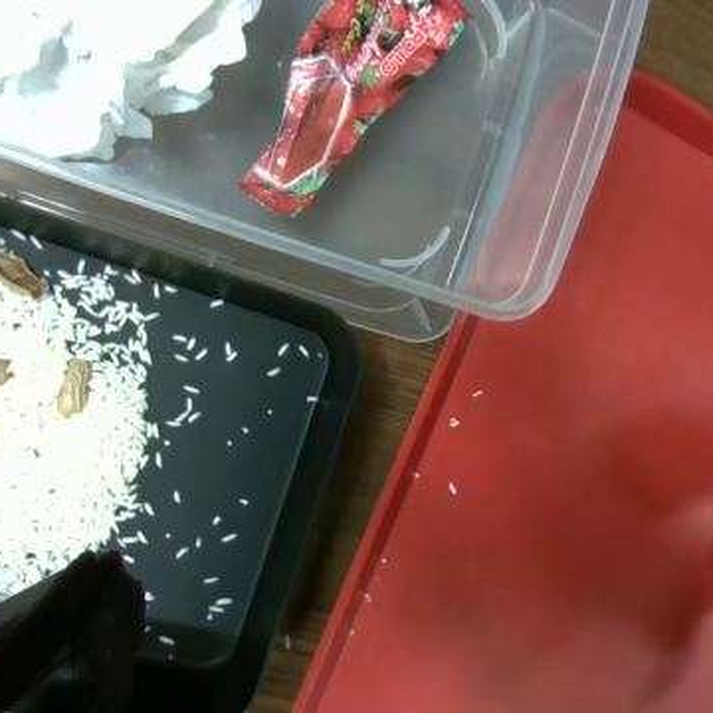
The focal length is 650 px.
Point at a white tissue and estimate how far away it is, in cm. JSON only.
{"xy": [44, 76], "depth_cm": 25.2}
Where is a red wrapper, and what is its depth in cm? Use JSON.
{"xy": [375, 40], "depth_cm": 29.0}
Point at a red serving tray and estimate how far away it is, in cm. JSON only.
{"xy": [616, 464], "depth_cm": 34.8}
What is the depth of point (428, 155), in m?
0.313
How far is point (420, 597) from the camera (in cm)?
32.0
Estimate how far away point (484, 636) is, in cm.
33.1
